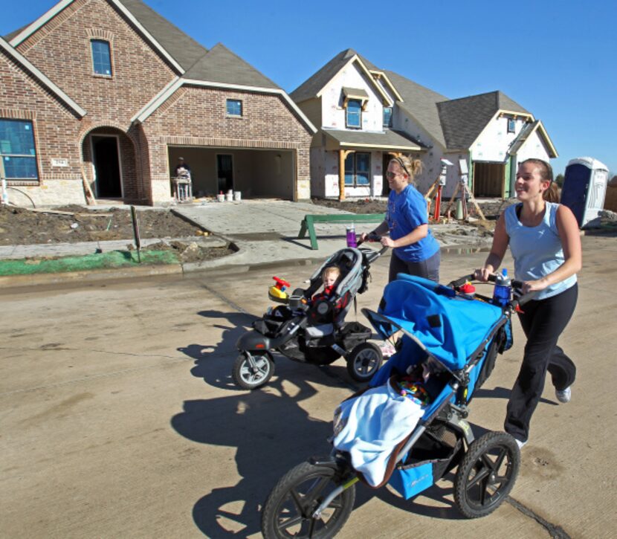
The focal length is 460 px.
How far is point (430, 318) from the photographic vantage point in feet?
7.63

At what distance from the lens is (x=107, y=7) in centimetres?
1902

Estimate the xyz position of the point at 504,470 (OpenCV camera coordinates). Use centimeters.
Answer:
(119, 123, 282)

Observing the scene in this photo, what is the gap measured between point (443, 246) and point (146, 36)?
52.2 feet

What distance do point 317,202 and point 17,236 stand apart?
13.7m

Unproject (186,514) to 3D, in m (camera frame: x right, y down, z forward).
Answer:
(-0.66, 1.32, 2.50)

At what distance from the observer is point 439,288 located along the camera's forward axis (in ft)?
8.84

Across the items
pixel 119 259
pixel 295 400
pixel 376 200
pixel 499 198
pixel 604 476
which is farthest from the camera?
pixel 499 198

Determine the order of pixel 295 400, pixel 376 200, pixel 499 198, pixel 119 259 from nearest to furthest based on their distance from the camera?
pixel 295 400 < pixel 119 259 < pixel 376 200 < pixel 499 198

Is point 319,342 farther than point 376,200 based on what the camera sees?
No

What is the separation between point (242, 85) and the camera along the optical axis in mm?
20297

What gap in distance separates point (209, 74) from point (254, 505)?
2037 cm

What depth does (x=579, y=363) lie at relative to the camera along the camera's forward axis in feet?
15.0

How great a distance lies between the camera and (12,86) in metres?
16.3

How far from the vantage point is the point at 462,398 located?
99.0 inches

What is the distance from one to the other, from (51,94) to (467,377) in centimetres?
1918

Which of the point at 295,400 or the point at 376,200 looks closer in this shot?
the point at 295,400

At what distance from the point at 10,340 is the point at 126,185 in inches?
643

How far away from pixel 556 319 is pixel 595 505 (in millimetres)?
1060

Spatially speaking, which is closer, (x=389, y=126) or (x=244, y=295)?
(x=244, y=295)

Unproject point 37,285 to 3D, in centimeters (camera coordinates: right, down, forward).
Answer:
(-465, 28, 794)

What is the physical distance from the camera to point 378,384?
2604 millimetres

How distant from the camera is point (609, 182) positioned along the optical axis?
20.4 metres
